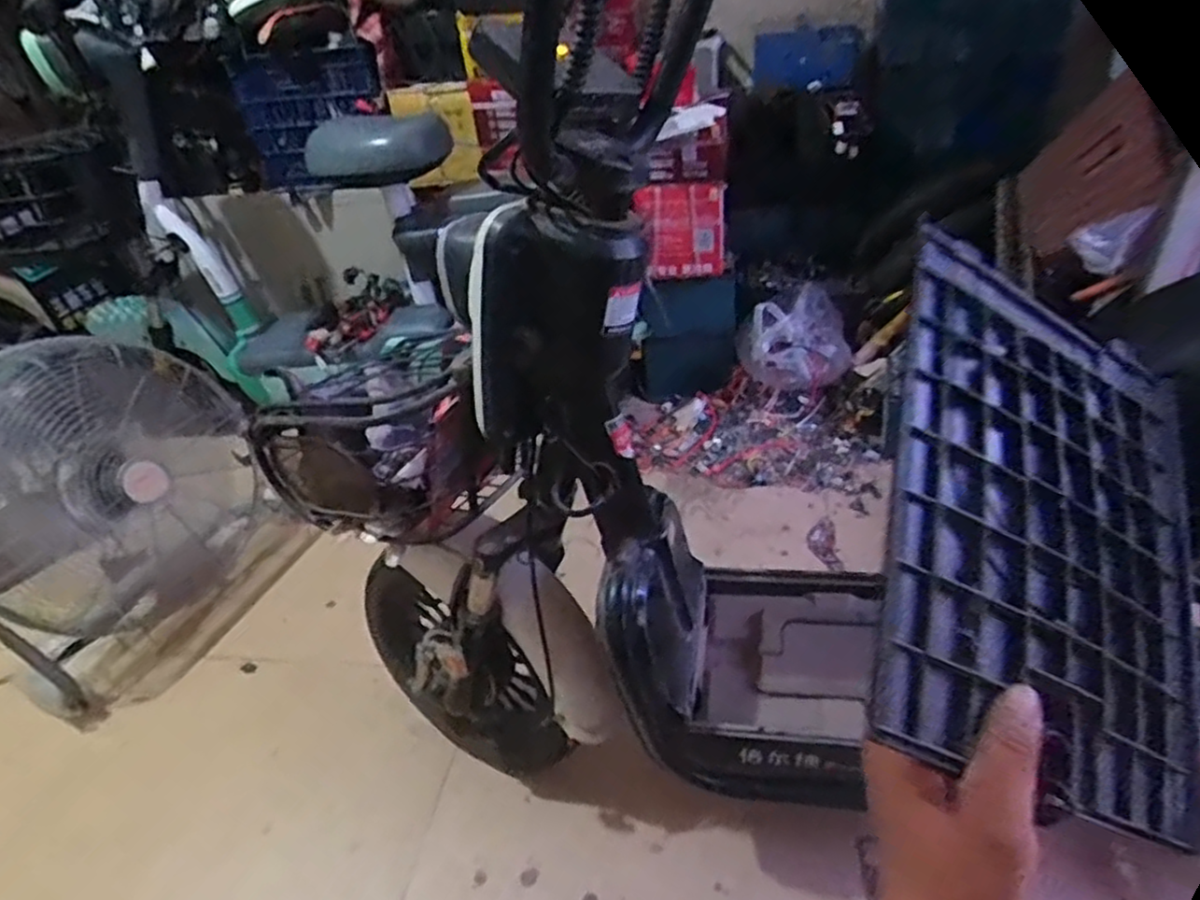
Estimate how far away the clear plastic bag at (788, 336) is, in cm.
161.4
